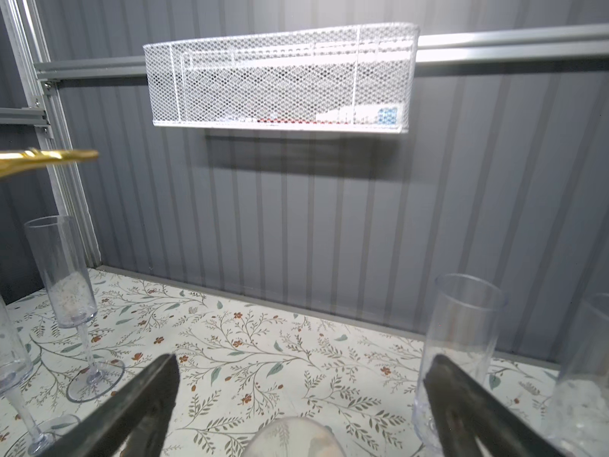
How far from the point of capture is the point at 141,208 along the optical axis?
65.0 cm

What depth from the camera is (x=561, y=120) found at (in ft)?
1.167

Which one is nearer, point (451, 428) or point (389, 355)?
point (451, 428)

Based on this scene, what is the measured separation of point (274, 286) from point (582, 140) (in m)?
0.573

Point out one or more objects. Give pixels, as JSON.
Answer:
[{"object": "wine glass rack", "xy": [22, 158]}, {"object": "mesh basket", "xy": [279, 75]}]

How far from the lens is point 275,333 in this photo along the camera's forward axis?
49.3cm

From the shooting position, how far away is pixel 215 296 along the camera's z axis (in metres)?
0.596

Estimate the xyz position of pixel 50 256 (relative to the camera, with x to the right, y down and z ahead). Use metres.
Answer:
(-0.318, 0.032, 0.317)

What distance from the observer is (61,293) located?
33.3 cm

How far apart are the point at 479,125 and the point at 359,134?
0.178m

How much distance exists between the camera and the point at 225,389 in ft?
1.284

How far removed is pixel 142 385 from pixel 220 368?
39.9 centimetres

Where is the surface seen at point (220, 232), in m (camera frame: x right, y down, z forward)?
(-0.196, 0.007, 0.597)

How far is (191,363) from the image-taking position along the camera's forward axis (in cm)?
43.0

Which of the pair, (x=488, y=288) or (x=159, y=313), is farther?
(x=159, y=313)

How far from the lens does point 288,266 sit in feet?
1.875

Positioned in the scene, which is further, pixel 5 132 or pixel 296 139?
pixel 5 132

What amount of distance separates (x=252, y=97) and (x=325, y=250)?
297mm
